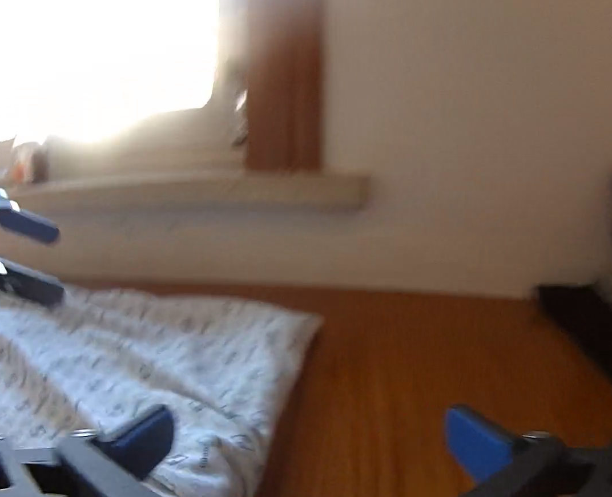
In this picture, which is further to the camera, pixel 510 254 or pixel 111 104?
pixel 111 104

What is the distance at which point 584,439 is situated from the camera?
17.0 centimetres

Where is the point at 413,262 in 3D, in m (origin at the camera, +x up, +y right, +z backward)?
(-0.012, 0.106, -0.417)

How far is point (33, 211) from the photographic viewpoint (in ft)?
1.476

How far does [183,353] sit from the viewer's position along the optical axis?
24.9cm

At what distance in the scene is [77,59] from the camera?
1.757 feet

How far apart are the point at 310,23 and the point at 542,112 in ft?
0.765

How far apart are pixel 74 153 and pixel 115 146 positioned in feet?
0.228

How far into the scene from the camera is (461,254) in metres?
0.407

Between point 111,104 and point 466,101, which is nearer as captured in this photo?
point 466,101

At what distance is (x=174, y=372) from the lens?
22.5 centimetres

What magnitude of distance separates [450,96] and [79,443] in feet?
1.292

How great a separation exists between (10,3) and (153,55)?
33.8cm

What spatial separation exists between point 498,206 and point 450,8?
0.657 feet

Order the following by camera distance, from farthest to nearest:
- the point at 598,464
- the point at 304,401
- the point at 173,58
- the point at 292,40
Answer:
the point at 173,58
the point at 292,40
the point at 304,401
the point at 598,464

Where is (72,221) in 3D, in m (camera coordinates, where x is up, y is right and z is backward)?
(0.040, -0.276, -0.458)

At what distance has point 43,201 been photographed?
41.5 centimetres

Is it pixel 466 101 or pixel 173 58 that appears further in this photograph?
pixel 173 58

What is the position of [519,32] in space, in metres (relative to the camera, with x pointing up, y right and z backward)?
(0.218, 0.202, -0.343)

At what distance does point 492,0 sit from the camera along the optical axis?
339mm

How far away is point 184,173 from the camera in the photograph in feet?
1.290

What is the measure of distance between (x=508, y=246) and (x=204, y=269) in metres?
0.316

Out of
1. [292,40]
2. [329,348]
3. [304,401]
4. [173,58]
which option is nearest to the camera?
[304,401]
